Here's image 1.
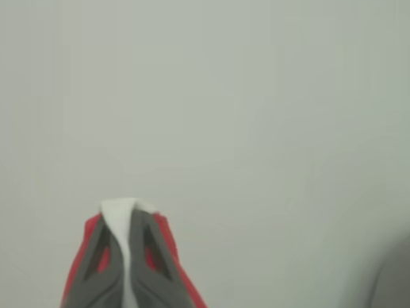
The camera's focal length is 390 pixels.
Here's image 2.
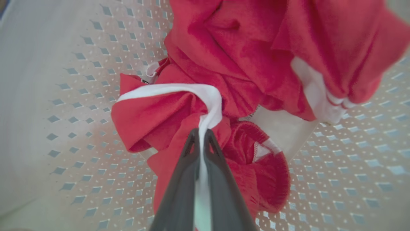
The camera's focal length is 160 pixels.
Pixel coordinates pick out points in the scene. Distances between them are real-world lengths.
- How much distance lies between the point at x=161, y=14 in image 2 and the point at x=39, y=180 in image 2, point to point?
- 6.7 inches.
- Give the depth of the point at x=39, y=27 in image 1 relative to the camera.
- 16.2 inches.
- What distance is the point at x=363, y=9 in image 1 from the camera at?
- 23.1 inches.
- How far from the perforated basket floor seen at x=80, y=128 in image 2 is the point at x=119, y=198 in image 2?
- 3.1 inches.
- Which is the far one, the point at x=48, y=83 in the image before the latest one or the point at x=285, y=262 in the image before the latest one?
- The point at x=285, y=262 in the image before the latest one.
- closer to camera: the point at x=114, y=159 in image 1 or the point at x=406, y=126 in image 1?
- The point at x=114, y=159 in image 1.
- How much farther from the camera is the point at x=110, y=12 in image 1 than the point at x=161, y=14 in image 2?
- 11.7 inches.
